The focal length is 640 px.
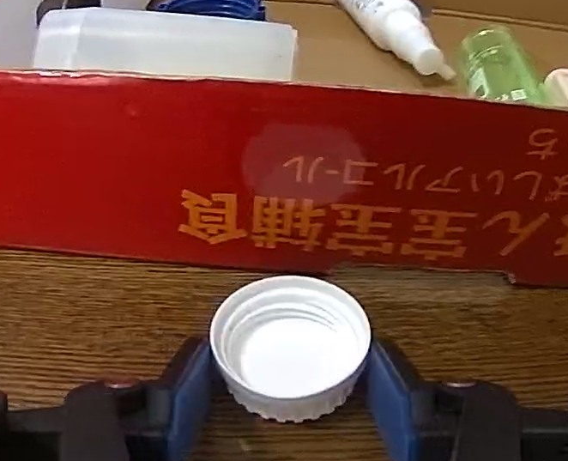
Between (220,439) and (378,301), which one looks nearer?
(220,439)

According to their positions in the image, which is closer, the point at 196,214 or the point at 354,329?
the point at 354,329

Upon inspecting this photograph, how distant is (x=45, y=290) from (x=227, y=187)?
0.069m

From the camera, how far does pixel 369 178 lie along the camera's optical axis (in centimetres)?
17.1

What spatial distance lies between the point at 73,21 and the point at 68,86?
45 millimetres

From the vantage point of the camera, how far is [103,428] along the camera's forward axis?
3.44 inches

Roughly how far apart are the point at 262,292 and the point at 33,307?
7.5 cm

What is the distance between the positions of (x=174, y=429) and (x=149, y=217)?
93 mm

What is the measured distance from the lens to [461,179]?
0.169m

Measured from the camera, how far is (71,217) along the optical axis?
0.189m

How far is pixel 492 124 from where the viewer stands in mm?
155

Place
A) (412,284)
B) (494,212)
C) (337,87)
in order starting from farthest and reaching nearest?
(412,284) → (494,212) → (337,87)

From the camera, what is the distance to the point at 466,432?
3.49 inches

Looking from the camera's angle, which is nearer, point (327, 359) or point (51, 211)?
point (327, 359)

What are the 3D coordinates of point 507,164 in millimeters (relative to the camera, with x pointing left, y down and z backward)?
(-60, -17, -164)

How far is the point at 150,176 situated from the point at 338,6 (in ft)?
0.750

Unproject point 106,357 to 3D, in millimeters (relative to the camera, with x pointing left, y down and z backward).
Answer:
(50, 36, -175)

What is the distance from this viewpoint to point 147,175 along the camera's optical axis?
0.175 meters

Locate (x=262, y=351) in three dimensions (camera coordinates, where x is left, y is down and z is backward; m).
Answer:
(0.006, 0.031, -0.161)

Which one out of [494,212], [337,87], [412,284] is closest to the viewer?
[337,87]

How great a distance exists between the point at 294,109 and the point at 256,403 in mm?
73

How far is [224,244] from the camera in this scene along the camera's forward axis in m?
0.192

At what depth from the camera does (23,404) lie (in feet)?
0.528
